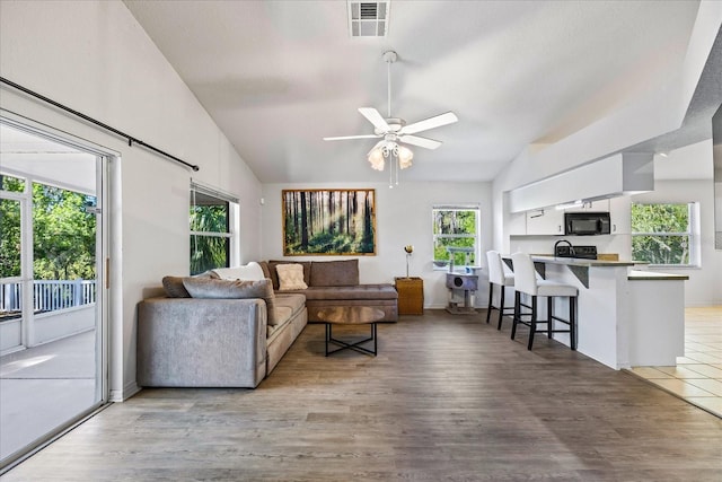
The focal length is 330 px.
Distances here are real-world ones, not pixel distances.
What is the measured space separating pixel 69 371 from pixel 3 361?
783 mm

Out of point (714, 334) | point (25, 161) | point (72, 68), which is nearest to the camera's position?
point (72, 68)

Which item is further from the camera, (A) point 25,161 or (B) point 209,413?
(A) point 25,161

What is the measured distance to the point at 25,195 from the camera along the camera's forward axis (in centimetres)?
332

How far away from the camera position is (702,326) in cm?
452

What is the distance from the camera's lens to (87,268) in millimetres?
3557

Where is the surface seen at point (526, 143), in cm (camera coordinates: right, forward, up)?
(238, 471, 140)

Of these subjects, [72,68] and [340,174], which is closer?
[72,68]

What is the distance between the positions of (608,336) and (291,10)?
4.09m

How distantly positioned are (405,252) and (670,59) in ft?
13.4

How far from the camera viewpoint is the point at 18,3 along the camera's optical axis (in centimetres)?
181

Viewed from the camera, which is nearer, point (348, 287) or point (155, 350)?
point (155, 350)

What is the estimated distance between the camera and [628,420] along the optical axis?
216cm

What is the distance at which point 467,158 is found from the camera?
516 cm

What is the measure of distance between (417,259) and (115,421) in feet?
15.6

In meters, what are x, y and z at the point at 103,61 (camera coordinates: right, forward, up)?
(-1.88, 2.39, 1.31)

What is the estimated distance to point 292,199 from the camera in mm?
6008

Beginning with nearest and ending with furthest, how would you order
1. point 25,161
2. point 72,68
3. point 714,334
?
point 72,68
point 25,161
point 714,334

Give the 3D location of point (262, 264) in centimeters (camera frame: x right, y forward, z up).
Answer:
(-160, 530, -38)

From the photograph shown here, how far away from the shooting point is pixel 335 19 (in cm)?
271

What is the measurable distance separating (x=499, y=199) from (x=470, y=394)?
3.97m

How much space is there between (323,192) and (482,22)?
3.79m

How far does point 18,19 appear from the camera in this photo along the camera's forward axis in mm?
1812
